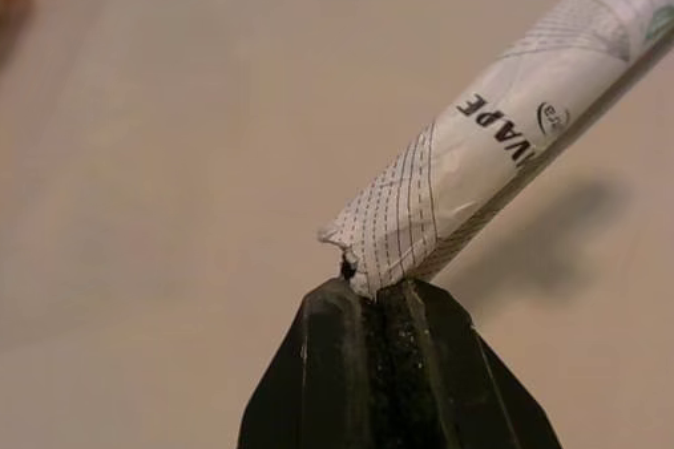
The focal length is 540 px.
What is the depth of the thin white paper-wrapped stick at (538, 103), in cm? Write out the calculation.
True span: about 1.9 cm
Edge pixels: (497, 60), (574, 141)
Span in the image = sqrt((574 - 497)^2 + (141 - 60)^2) = 112 px
Depth = focal length * true span / span in the image = 540 * 1.9 / 112 = 9.2 cm
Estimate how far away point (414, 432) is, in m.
0.06
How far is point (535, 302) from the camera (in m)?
0.17
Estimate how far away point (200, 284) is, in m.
0.20
